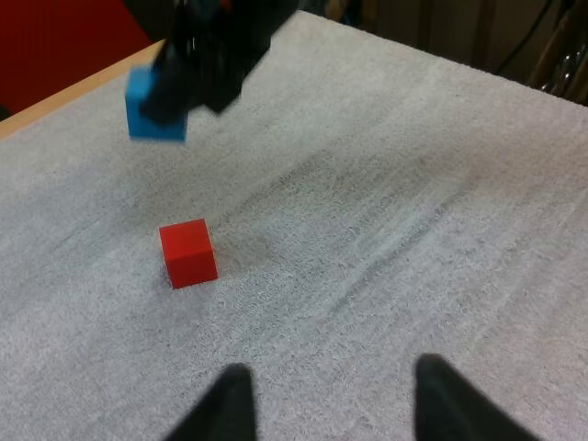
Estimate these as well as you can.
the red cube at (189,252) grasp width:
4.0 cm.
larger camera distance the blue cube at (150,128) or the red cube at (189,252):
The red cube.
